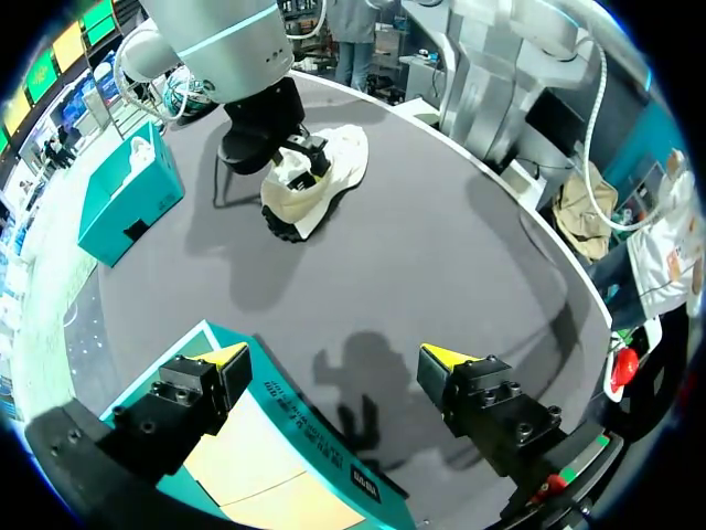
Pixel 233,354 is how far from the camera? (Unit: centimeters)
The camera is 9.1 cm from pixel 233,354.
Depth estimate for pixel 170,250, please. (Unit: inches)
About 15.7 in.
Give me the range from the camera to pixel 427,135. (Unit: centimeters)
Close to 53.3 cm.
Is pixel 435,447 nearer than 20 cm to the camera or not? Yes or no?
No
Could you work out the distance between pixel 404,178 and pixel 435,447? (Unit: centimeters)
Looks like 50.5 cm.
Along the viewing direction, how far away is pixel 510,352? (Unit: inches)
It's roughly 12.2 in from the lens.
